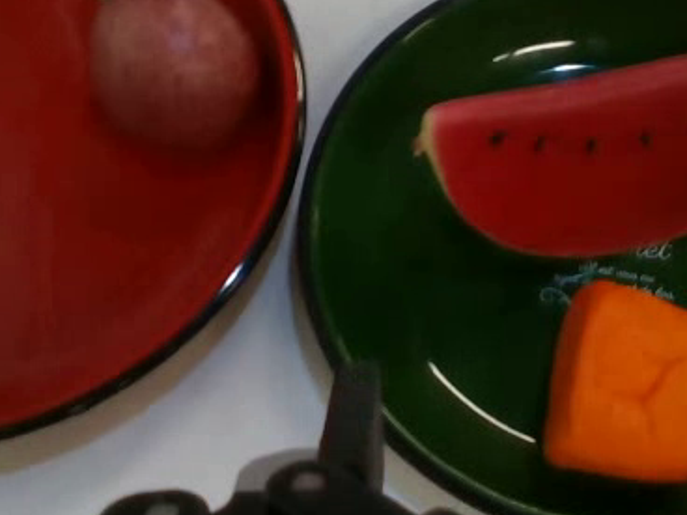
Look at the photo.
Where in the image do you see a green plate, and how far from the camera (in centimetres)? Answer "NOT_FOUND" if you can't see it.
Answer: 383,310, 41 cm
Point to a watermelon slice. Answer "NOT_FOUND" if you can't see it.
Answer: 643,148
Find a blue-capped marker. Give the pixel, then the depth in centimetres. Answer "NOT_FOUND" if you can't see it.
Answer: NOT_FOUND
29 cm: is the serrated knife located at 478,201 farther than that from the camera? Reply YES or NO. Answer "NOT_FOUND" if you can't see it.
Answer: NOT_FOUND
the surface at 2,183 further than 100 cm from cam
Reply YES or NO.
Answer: NO.
